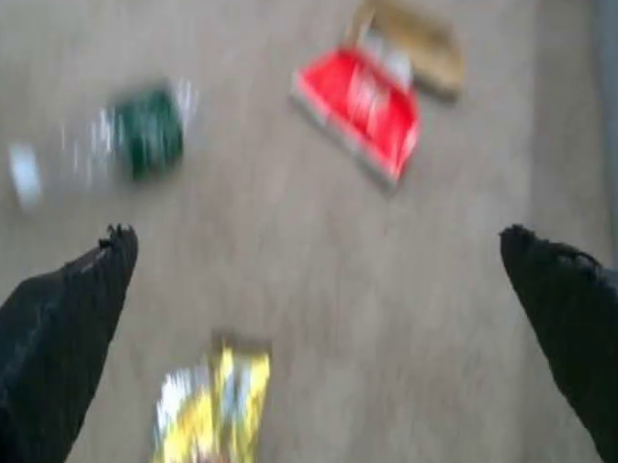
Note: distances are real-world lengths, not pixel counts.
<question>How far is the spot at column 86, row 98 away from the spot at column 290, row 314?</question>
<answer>29.1 cm</answer>
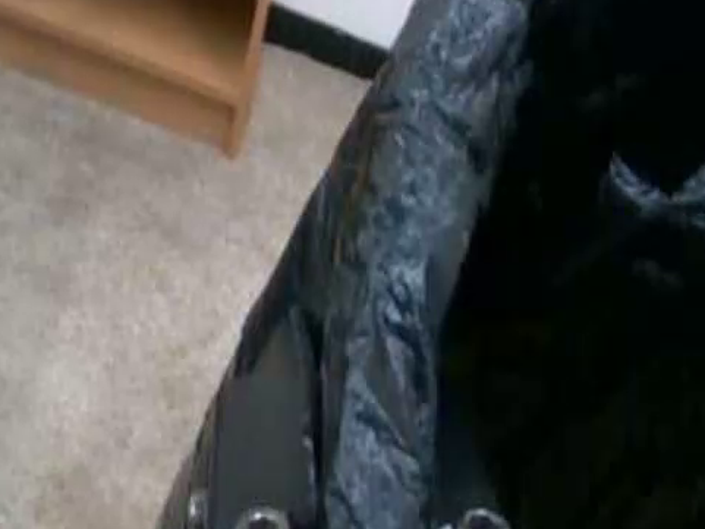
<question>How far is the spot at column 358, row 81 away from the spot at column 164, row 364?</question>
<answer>66.1 cm</answer>
